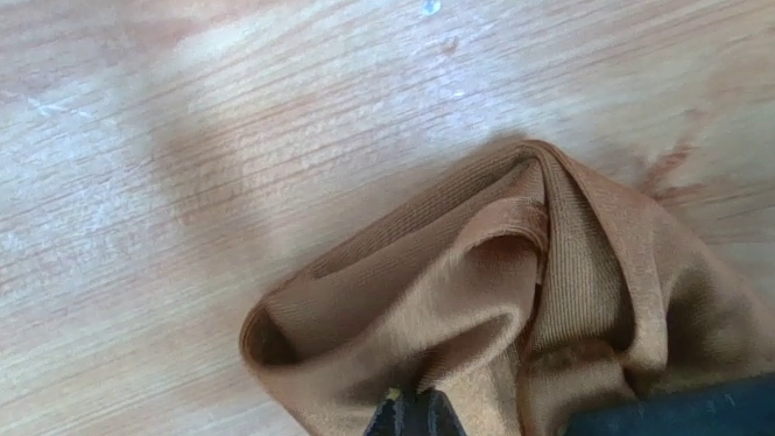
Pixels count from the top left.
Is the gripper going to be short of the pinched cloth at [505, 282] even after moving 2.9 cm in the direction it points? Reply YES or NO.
NO
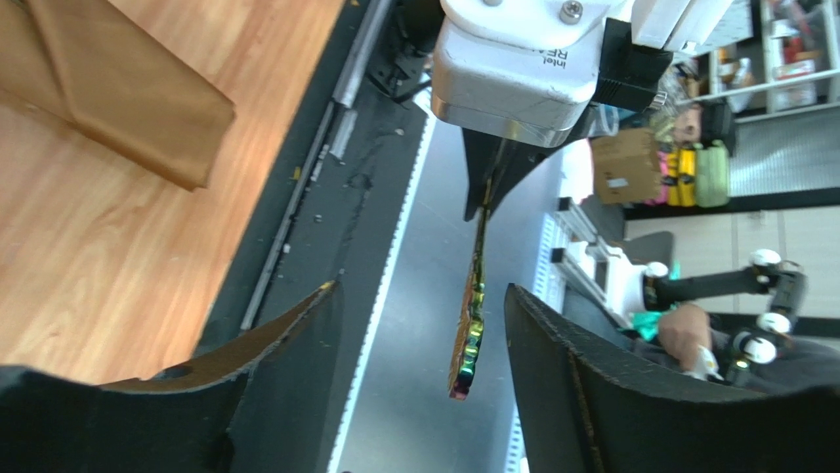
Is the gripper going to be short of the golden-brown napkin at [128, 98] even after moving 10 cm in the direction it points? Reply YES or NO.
YES
